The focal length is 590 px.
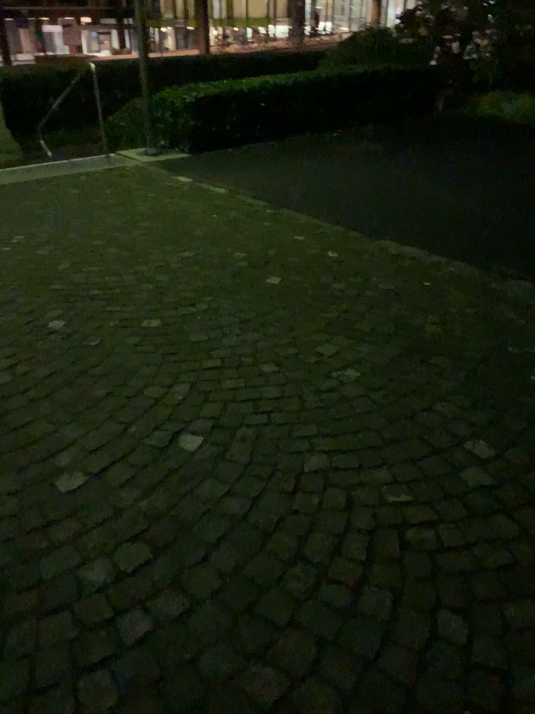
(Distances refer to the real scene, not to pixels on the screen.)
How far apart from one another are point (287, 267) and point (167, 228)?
1205 millimetres

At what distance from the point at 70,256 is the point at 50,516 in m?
2.41

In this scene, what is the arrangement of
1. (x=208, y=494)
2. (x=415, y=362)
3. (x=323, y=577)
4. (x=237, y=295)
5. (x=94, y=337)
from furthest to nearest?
(x=237, y=295)
(x=94, y=337)
(x=415, y=362)
(x=208, y=494)
(x=323, y=577)

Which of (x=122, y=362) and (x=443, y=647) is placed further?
(x=122, y=362)

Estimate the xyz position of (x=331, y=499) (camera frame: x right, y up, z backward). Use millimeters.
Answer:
(202, -464, -1840)

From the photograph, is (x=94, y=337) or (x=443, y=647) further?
(x=94, y=337)

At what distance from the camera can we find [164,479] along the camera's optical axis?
76.3 inches

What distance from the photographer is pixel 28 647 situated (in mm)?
1419

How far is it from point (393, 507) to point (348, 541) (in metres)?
0.20

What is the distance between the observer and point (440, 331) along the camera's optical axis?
2.82m

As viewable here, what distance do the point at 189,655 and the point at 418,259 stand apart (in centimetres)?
285

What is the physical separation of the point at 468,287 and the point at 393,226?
1129 mm

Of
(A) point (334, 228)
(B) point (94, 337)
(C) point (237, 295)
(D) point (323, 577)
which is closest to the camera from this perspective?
(D) point (323, 577)

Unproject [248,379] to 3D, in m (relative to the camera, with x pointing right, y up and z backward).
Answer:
(-0.08, -0.13, -2.47)

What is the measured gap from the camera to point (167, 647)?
1.42 metres

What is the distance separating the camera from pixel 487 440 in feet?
6.77

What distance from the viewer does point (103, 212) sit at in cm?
480

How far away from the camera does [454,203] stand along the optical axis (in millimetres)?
4723

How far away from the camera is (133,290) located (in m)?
3.34

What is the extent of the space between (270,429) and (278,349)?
614 millimetres

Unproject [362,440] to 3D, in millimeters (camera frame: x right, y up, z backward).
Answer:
(338, -322, -2094)

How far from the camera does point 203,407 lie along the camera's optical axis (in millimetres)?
2299

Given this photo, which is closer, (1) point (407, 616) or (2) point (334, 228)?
(1) point (407, 616)
